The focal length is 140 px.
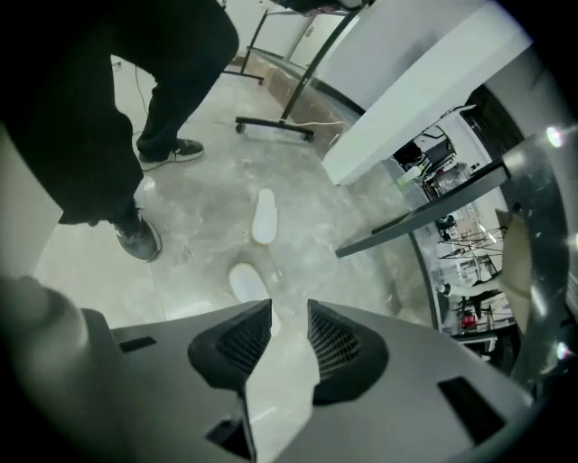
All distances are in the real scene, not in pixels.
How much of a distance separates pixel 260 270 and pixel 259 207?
0.251m

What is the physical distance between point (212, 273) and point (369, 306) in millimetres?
796

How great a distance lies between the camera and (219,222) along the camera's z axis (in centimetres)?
46.2

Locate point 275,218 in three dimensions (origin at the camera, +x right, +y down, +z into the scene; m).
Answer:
(-0.052, -0.065, 0.554)

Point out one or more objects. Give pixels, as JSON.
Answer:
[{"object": "white curved desk", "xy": [407, 81]}]

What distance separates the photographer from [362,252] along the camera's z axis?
2.494 ft

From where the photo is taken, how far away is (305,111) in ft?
2.770

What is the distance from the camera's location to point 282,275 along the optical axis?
49.9 cm

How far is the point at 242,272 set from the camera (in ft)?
1.390

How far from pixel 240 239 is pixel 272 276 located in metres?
0.178

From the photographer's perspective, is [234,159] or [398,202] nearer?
[234,159]

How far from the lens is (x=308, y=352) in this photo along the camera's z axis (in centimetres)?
42.7

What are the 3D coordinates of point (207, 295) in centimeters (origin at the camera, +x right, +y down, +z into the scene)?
(-25.4, 19.0, 36.6)

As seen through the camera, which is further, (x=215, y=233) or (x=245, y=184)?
(x=245, y=184)

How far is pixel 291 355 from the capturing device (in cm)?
39.8

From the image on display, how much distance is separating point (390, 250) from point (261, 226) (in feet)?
2.903

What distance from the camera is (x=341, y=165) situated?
30.78 inches

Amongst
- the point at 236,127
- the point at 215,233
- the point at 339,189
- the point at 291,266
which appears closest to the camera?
the point at 215,233
